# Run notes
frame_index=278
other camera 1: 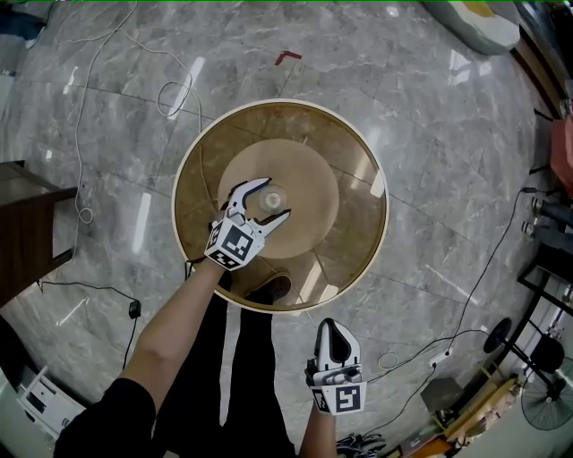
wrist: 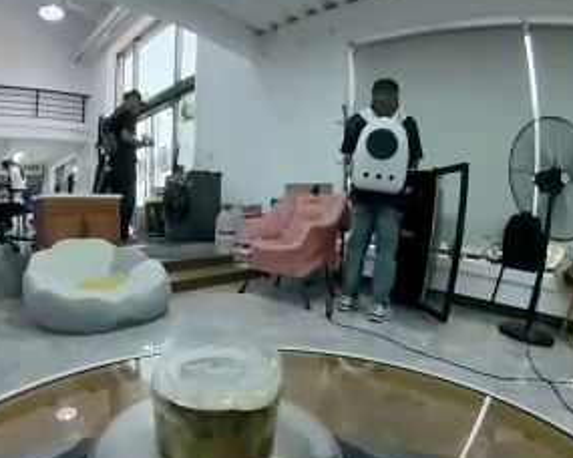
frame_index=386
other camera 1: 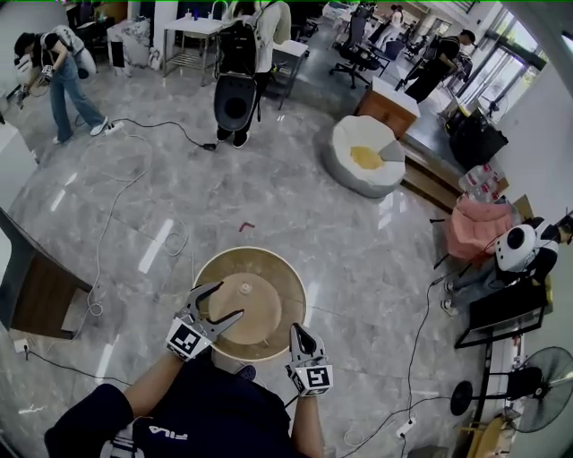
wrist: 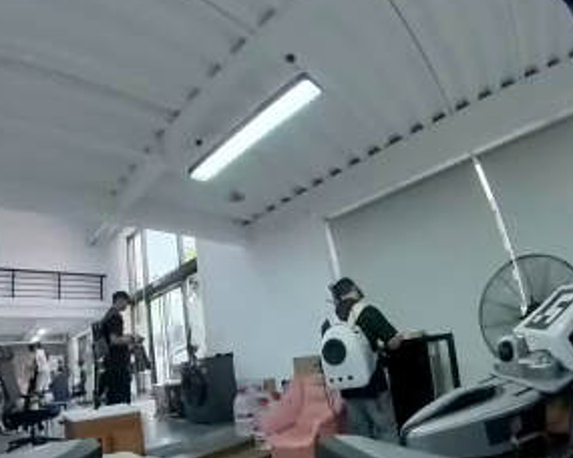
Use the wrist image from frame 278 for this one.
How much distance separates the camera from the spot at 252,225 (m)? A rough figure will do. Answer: About 2.5 metres.
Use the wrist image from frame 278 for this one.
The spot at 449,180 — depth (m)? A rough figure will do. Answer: About 2.2 metres.
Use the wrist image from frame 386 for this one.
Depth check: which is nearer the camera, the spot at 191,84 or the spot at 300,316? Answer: The spot at 191,84.
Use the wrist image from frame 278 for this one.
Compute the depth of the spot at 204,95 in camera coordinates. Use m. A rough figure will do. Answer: About 4.4 metres.
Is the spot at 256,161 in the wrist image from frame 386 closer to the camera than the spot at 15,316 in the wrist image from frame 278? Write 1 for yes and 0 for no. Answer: 0
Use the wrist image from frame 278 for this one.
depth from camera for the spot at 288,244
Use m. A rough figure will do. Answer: About 2.4 metres.
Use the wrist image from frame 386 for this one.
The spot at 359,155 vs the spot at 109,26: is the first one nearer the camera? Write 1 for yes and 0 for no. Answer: 0
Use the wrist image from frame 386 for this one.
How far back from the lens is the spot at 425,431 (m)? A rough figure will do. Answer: About 0.2 metres.
